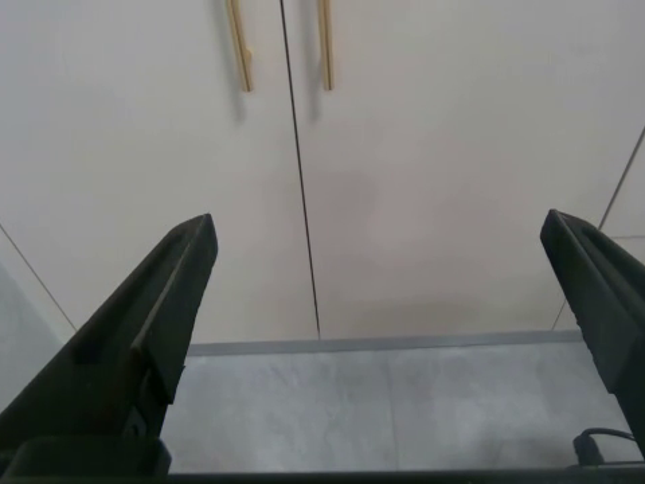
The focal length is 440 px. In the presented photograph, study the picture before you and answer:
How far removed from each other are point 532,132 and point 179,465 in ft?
2.428

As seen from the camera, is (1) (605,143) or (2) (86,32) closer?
(2) (86,32)

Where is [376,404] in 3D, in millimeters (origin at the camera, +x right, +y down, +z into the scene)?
(99, 292, 779)

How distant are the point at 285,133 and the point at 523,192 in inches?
12.47

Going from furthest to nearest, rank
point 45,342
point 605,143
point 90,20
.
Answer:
1. point 45,342
2. point 605,143
3. point 90,20

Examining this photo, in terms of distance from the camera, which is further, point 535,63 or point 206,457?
point 206,457

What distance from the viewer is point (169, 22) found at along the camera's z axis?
423 millimetres

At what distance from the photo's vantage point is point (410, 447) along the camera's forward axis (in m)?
0.719

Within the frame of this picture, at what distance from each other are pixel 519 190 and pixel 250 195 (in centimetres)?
34.8

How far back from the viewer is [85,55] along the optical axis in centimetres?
44.6

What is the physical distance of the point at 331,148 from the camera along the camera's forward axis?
514 millimetres

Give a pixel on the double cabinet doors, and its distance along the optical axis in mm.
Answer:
(297,175), 538 mm

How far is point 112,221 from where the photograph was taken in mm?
590

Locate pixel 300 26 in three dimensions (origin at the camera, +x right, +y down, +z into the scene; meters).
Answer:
(-0.021, -0.207, 0.422)

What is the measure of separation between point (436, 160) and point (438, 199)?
0.062 m

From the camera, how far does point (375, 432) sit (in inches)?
29.17

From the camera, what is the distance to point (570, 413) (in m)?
0.734

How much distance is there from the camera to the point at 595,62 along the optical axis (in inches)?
17.51
